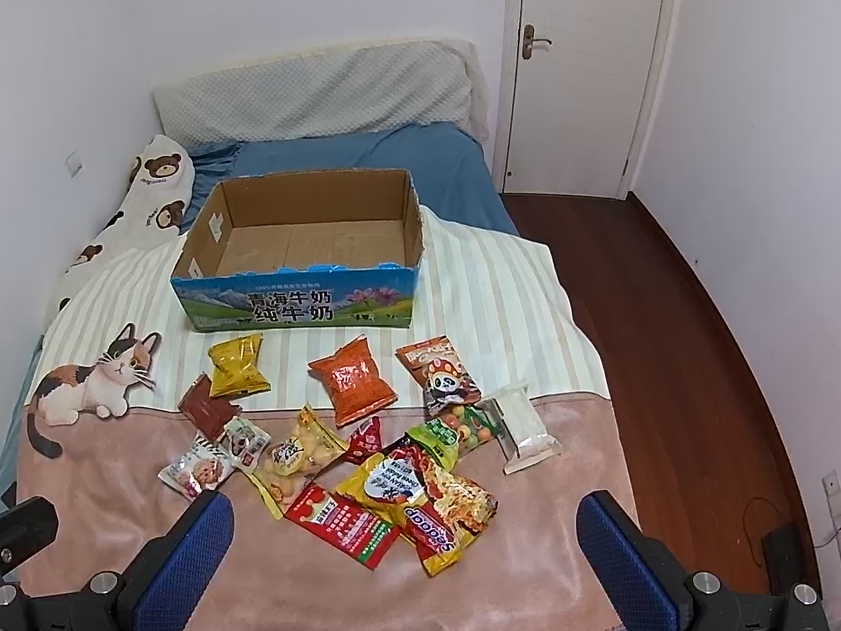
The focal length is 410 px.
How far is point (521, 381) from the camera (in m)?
0.584
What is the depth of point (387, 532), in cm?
46.3
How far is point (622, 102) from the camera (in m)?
1.786
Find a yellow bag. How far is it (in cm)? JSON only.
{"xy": [237, 365], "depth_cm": 55.8}
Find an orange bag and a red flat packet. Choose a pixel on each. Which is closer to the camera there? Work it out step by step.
Orange bag: pixel (351, 389), depth ≈ 54.9 cm
Red flat packet: pixel (351, 522), depth ≈ 47.1 cm
Depths: 47.1 < 54.9
Closer to the camera: red flat packet
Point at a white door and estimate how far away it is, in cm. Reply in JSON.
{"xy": [581, 55], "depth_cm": 157.8}
